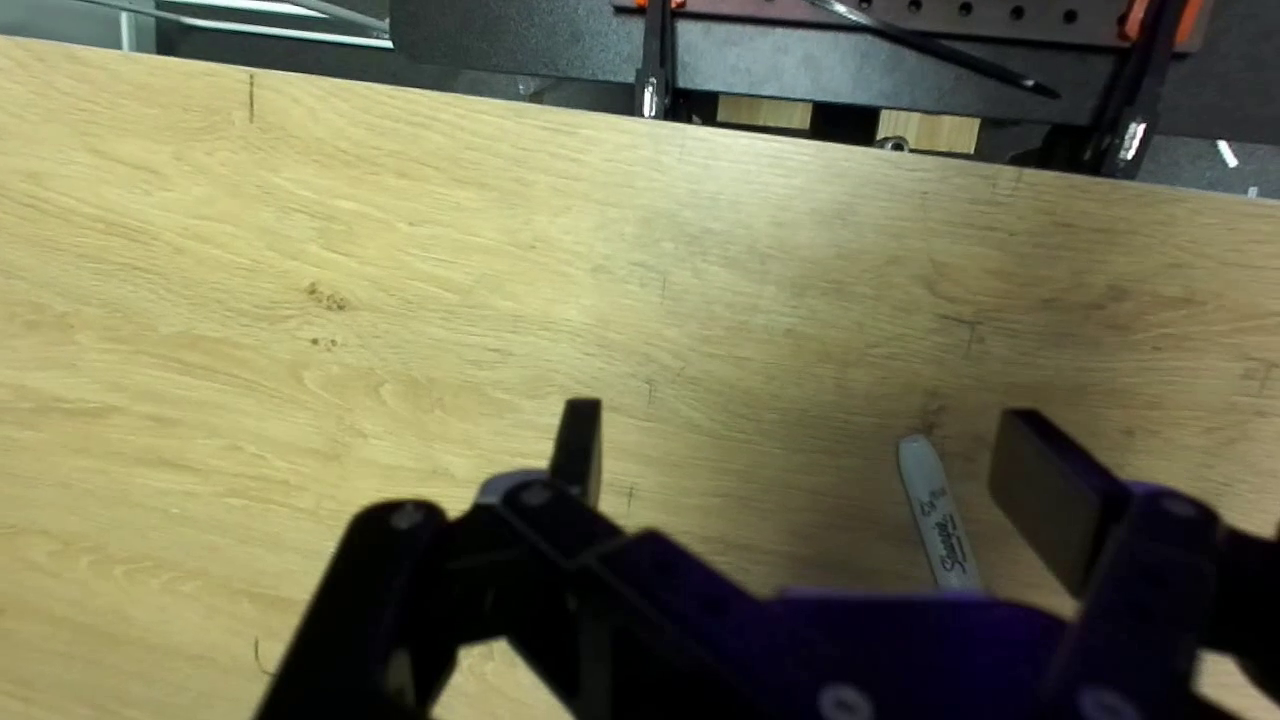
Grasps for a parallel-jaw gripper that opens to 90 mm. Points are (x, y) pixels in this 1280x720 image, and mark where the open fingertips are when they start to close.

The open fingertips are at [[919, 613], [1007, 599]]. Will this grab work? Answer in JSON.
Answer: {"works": false, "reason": "misses"}

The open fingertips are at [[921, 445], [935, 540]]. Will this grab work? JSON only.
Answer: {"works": false, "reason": "too_narrow"}

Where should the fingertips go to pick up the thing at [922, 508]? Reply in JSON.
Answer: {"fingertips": [[889, 520], [977, 499]]}

